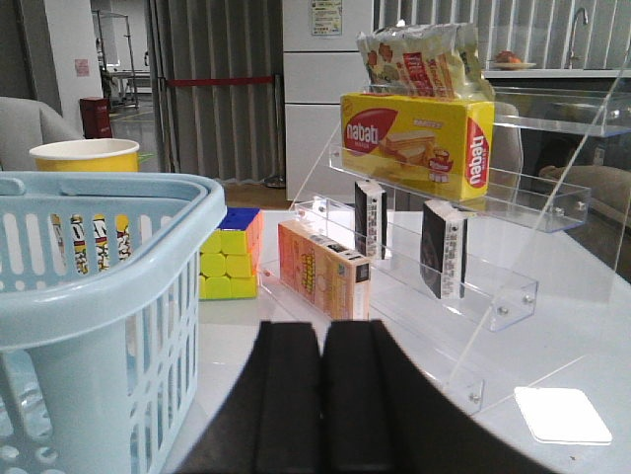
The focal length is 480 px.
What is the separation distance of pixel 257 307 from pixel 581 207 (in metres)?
0.35

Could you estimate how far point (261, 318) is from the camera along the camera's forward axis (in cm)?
54.7

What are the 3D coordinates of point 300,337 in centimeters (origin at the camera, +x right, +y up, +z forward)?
(-0.3, -2.4, 10.6)

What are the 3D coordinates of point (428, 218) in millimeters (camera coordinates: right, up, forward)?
(103, 6, 430)

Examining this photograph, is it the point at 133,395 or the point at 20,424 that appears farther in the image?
the point at 133,395

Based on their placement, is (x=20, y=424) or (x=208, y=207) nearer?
(x=20, y=424)

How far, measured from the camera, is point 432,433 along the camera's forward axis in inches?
2.93

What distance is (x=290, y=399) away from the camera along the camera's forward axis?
0.280ft

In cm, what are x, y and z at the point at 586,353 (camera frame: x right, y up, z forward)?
(26.8, -12.5, 48.0)

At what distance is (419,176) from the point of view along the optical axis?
1.638 ft

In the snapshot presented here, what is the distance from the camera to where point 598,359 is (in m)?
0.47

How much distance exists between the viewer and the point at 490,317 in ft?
1.25

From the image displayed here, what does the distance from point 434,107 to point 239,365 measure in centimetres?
30.8

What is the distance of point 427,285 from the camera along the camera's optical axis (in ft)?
1.44

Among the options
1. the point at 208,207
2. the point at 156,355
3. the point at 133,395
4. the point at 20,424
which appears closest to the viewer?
the point at 20,424

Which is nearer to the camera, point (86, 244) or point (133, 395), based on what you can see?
point (133, 395)

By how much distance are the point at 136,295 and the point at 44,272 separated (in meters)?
0.25

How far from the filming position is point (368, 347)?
4.10 inches

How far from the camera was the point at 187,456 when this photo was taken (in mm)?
71

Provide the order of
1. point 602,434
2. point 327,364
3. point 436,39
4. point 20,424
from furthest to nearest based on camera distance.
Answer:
point 436,39
point 602,434
point 20,424
point 327,364

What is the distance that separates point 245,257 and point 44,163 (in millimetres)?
239

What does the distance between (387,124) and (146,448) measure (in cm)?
37.9

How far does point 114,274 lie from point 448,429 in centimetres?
17.7
